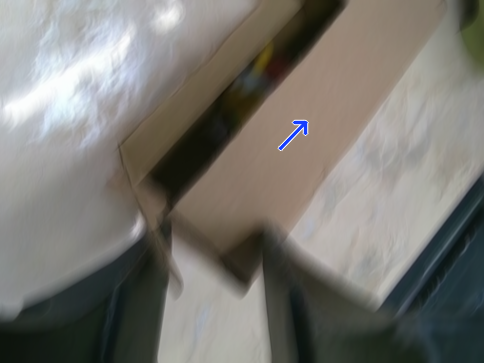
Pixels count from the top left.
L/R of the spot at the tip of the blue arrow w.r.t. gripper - right
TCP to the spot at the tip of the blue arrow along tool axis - 0.04 metres
